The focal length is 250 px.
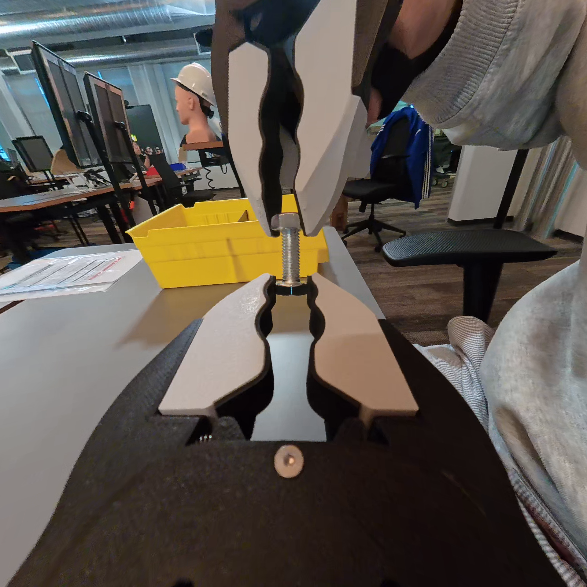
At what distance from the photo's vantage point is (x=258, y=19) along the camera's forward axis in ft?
0.371

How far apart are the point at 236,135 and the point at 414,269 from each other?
2067mm

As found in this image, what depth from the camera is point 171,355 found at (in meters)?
0.079

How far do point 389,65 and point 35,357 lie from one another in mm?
435

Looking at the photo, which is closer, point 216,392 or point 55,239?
point 216,392

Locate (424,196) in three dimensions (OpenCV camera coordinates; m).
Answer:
(1.132, -0.843, 2.132)

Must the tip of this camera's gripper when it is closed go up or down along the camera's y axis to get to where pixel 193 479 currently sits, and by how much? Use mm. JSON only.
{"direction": "down", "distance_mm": 45}

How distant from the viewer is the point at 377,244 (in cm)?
246.5

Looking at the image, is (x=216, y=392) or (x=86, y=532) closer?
(x=86, y=532)

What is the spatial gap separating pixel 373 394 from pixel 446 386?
0.021m

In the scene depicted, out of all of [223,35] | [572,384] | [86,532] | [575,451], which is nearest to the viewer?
[86,532]

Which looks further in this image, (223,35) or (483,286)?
(483,286)

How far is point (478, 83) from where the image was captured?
176mm

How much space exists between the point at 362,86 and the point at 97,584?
0.477ft

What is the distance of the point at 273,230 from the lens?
12.5 centimetres

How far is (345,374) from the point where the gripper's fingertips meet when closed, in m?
0.081

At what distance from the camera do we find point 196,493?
1.80 inches

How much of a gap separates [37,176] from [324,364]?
461.5 centimetres

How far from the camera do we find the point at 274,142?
0.123 metres

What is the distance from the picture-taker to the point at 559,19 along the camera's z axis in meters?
0.153

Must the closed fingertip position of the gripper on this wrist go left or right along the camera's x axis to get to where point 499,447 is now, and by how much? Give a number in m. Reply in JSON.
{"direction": "right", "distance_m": 0.171}

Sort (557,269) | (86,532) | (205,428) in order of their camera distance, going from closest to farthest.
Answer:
(86,532) < (205,428) < (557,269)

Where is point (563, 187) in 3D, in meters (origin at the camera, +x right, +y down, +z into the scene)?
(2.215, -0.868, 2.017)

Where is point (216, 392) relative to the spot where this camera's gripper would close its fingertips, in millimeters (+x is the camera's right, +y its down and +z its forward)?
(-20, 36, -77)

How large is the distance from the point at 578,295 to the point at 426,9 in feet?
0.706

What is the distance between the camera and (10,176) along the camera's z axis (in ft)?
10.030

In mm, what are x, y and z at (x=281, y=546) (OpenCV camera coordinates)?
(-2, 41, 40)
